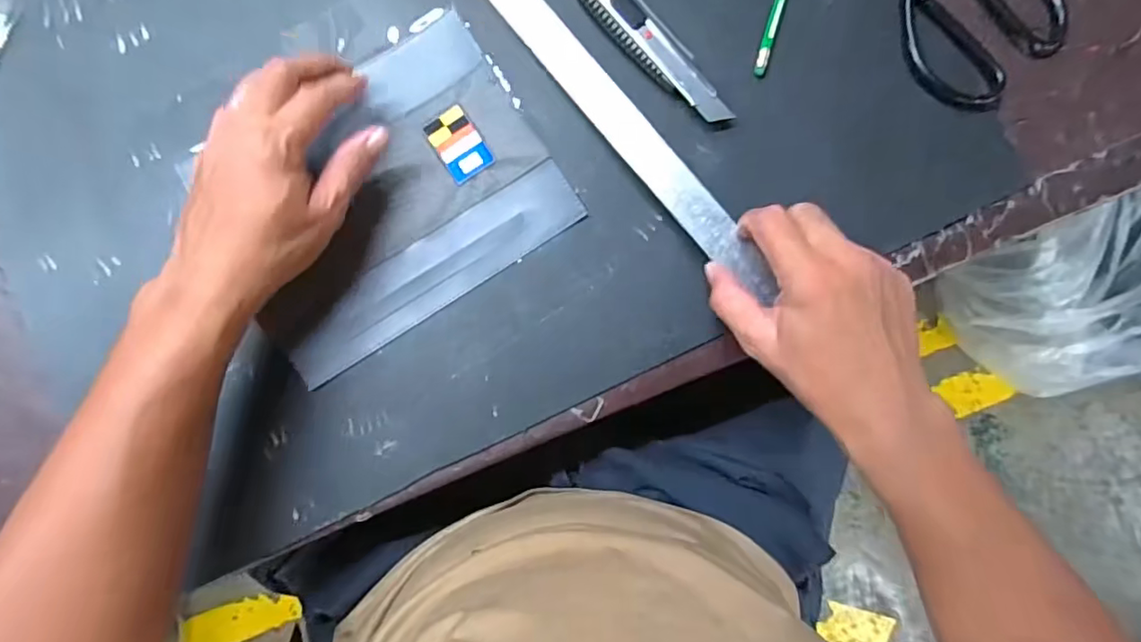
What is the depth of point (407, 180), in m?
0.391
